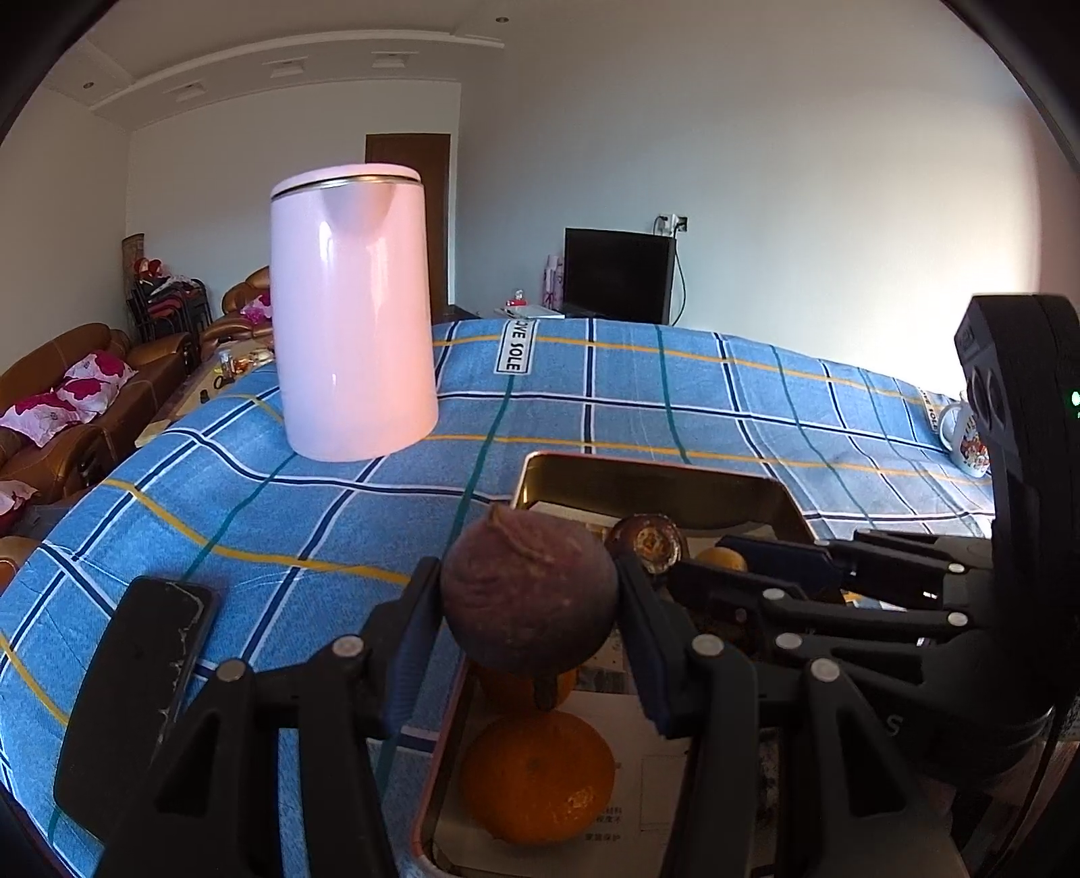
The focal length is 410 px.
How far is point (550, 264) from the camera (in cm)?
229.6
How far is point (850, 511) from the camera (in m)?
0.251
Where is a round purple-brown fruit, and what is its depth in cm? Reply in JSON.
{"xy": [530, 586], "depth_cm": 8.8}
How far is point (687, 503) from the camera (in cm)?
22.3
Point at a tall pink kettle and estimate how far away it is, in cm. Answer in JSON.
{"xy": [346, 229], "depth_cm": 21.4}
